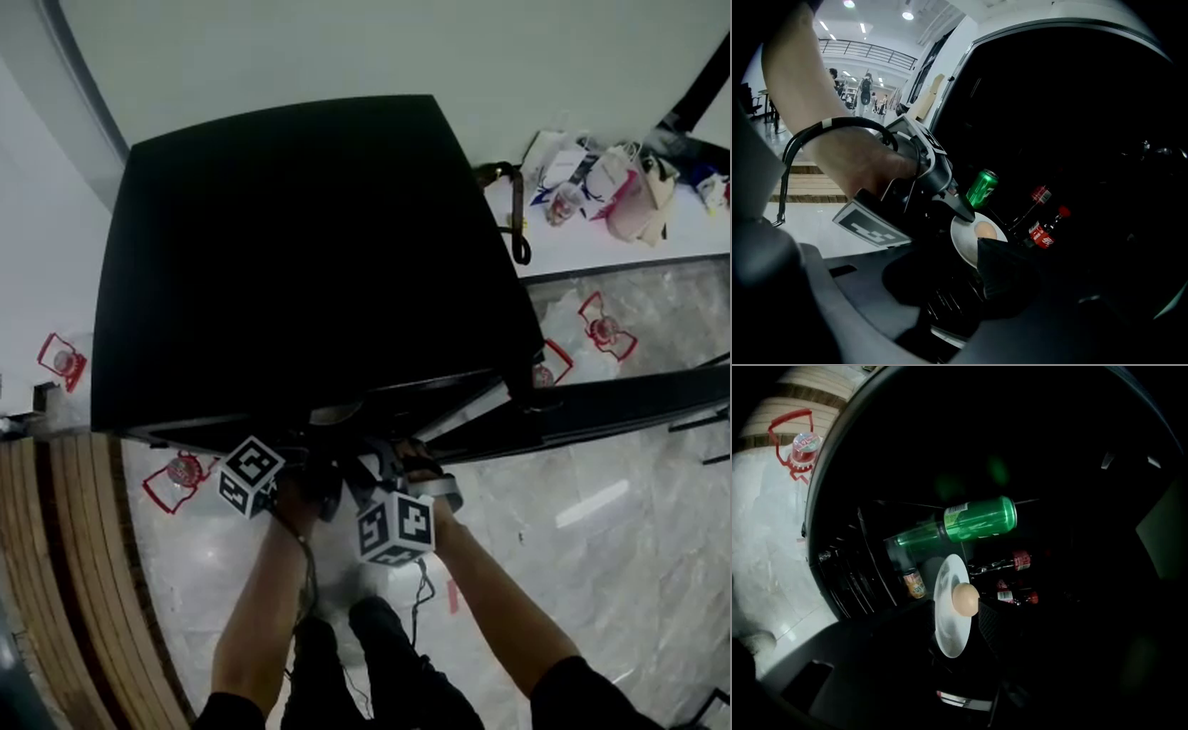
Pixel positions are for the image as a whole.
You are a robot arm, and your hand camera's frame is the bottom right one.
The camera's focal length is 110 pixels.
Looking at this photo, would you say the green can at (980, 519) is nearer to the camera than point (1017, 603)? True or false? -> true
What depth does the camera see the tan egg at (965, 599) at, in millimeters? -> 141 millimeters
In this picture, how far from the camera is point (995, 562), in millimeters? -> 266 millimeters
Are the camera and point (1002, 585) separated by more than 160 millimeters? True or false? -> true
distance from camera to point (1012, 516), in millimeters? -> 141 millimeters
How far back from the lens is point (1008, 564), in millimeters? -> 254 millimeters
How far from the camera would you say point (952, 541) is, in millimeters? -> 178 millimeters
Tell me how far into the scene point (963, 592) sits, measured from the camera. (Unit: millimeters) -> 144 millimeters
